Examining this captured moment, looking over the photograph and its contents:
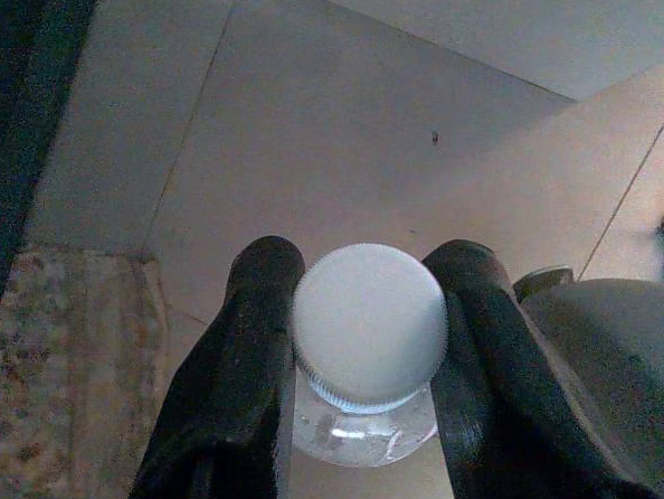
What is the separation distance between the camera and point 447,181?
59.7cm

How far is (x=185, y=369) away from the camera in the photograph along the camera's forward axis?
67 mm

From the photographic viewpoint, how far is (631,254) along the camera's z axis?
0.585 meters

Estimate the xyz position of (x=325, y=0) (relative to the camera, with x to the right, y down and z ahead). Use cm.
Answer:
(-0.8, -33.1, 60.0)

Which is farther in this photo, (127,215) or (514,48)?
(127,215)

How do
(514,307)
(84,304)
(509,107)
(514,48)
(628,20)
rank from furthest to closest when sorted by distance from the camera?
(84,304) → (509,107) → (514,48) → (628,20) → (514,307)

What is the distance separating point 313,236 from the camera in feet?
2.057

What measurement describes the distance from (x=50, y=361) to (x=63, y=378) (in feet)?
0.099

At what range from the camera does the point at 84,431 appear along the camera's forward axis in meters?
0.661

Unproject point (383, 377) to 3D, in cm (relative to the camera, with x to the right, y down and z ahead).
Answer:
(0.9, 2.1, 7.5)

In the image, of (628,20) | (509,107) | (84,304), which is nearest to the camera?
(628,20)

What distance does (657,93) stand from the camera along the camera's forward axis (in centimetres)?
56.4

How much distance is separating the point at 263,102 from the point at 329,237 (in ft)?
0.680

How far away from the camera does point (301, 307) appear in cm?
7.9

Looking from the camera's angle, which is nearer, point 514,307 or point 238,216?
point 514,307

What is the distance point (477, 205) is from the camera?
1.954 ft

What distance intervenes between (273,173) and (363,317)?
569 millimetres

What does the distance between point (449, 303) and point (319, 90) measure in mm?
576

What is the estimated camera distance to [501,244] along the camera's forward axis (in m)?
0.597

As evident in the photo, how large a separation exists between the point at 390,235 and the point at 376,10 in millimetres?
286

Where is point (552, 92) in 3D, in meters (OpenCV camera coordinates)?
(0.280, -0.199, 0.575)

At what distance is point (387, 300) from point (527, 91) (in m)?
0.590
